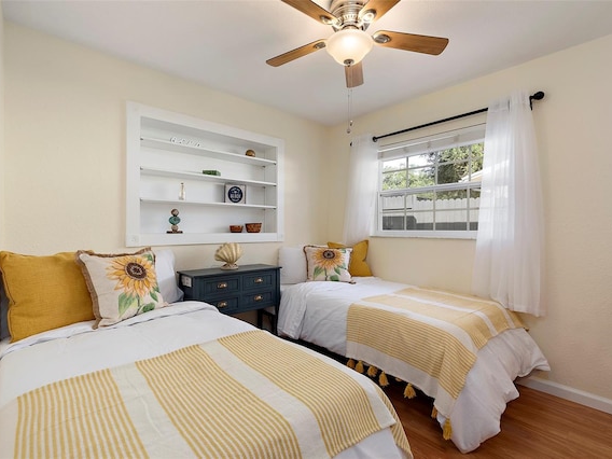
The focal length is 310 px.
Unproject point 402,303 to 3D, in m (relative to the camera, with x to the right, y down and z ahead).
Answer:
(0.73, 0.56, 2.36)

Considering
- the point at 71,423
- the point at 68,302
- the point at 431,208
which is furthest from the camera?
the point at 431,208

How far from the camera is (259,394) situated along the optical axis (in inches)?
42.5

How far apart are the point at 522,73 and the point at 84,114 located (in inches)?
133

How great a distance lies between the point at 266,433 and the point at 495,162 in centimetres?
261

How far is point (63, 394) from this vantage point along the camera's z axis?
1078mm

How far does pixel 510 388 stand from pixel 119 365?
2120mm

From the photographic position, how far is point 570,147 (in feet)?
7.53

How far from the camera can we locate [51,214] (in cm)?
216

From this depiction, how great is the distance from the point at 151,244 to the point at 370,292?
74.4 inches

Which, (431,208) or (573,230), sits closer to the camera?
(573,230)

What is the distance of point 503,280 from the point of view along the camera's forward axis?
2.44m

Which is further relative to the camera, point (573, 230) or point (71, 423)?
point (573, 230)

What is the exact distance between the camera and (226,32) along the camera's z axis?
209cm

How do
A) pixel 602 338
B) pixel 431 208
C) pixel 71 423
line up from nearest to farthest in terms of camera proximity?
pixel 71 423, pixel 602 338, pixel 431 208

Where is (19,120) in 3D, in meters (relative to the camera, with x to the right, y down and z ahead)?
(-1.87, -0.71, 2.06)

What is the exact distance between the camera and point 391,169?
3.50 meters

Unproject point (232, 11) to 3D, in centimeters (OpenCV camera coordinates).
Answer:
(-44, -130, 188)

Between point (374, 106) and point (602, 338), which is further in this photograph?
point (374, 106)

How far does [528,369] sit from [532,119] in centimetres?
188

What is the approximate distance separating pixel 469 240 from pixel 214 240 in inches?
92.0

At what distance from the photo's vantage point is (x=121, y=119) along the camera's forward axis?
2.47m

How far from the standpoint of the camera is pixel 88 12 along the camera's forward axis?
6.29 ft
